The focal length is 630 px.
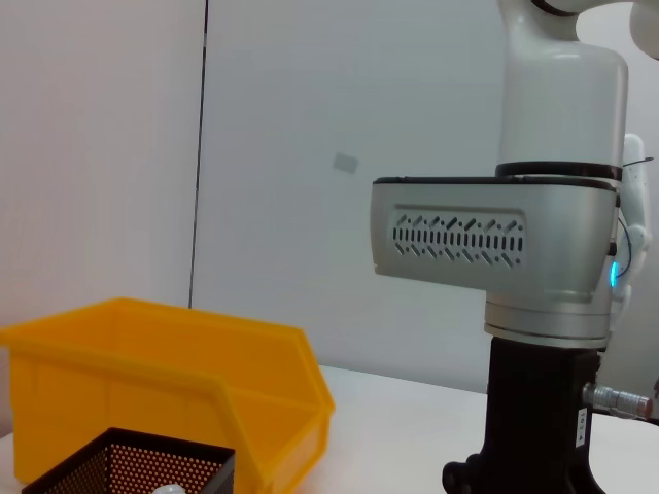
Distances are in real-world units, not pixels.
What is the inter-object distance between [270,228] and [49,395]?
422 mm

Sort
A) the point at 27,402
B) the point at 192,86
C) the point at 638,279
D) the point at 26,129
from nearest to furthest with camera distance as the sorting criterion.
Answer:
the point at 27,402
the point at 26,129
the point at 192,86
the point at 638,279

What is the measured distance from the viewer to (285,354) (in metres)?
0.514

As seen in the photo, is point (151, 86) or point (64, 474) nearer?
point (64, 474)

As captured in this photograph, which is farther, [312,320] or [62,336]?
[312,320]

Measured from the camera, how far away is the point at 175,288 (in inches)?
32.68

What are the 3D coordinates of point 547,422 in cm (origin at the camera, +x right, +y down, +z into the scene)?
(10.9, 8.4, 30.7)

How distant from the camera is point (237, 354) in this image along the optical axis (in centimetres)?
52.7

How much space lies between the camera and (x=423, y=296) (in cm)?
78.4

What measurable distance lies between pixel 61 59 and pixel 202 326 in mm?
279

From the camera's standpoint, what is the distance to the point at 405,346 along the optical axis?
0.797 m

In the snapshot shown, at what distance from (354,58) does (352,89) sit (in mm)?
37

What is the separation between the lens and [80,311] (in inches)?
20.46

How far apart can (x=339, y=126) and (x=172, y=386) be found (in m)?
0.466

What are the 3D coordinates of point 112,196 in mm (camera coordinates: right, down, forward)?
(-225, -57, 676)

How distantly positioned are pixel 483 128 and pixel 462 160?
1.70 inches

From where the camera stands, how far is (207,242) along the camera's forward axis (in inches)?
33.44

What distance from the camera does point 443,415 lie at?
67.2 cm

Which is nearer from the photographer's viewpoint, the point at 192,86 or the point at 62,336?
the point at 62,336

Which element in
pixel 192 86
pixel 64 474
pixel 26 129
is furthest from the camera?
pixel 192 86

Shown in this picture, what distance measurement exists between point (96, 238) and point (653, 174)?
7.878 ft

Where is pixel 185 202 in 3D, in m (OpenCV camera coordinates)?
(-0.179, -0.062, 0.823)

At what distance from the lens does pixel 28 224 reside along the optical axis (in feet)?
1.854
